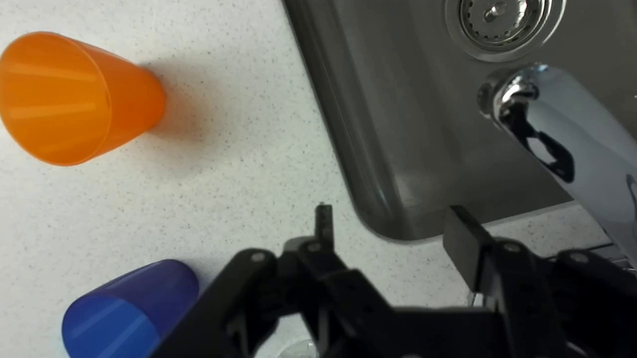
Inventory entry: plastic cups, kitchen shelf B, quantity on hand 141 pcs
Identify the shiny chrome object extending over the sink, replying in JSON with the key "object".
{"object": "faucet"}

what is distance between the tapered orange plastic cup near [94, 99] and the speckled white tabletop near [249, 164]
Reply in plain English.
A straight line from the tapered orange plastic cup near [94, 99] to the speckled white tabletop near [249, 164] would be 131 mm long.

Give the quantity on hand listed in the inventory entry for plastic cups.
141 pcs

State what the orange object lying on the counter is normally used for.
holding drinks

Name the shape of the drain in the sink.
round

